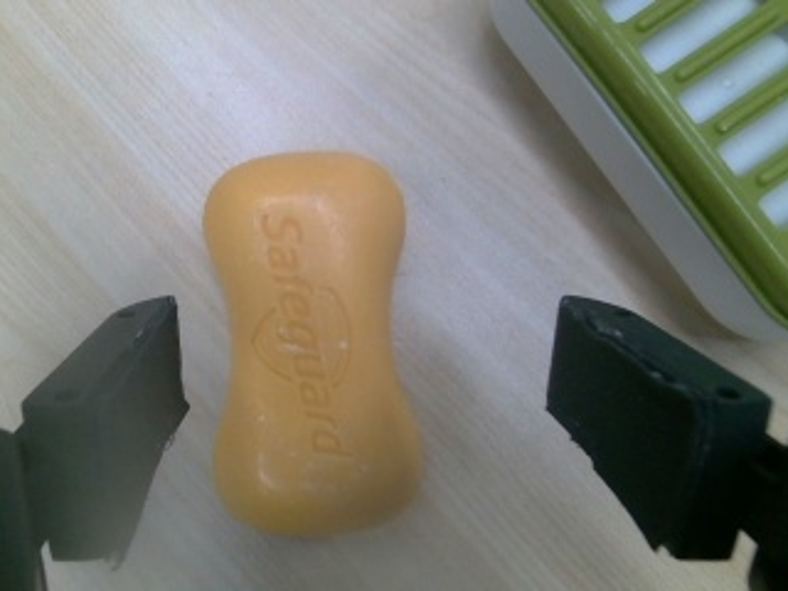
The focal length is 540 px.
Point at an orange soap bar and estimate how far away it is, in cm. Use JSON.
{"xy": [313, 343], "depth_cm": 12.2}
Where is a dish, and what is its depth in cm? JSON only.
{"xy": [707, 148], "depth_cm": 11.7}
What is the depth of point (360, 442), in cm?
12.1
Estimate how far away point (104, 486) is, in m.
0.068
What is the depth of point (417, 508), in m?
0.148
